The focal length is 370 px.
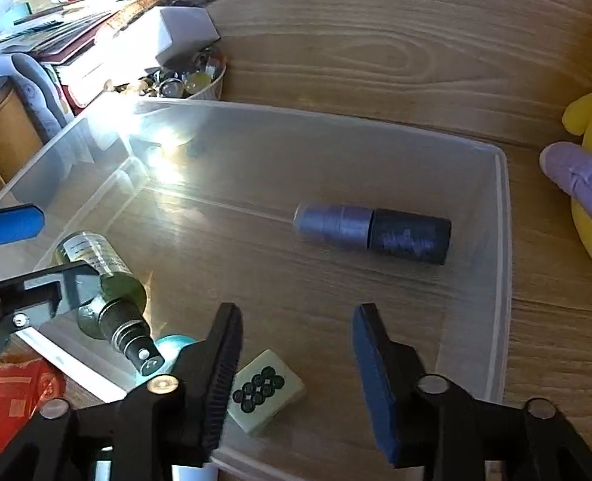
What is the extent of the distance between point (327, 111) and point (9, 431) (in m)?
0.330

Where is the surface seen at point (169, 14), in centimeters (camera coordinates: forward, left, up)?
(22.7, 9.5, 16.8)

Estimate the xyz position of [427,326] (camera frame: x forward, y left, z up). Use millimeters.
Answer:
(178, -67, -45)

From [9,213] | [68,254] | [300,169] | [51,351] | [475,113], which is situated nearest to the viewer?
[51,351]

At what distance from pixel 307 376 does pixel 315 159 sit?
114 mm

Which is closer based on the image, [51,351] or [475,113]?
[51,351]

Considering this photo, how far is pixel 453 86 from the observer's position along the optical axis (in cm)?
25.7

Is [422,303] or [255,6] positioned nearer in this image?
[422,303]

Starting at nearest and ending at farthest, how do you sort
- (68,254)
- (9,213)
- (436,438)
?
1. (436,438)
2. (9,213)
3. (68,254)

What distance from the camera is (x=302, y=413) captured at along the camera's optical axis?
16.0 centimetres

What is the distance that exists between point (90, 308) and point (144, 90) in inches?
7.03

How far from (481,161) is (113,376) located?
22.1cm

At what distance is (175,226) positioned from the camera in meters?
0.243

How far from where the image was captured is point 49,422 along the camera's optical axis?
0.059 meters

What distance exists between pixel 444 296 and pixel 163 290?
0.528 feet

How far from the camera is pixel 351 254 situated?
0.213 metres

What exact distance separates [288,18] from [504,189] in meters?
0.219

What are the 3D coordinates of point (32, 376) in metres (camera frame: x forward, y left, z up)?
(0.148, 0.138, -0.073)

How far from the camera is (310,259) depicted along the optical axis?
21.5cm

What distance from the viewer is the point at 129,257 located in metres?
0.229

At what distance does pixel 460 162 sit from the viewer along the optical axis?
16.7cm

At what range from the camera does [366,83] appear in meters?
0.282

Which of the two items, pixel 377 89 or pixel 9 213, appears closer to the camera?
pixel 9 213
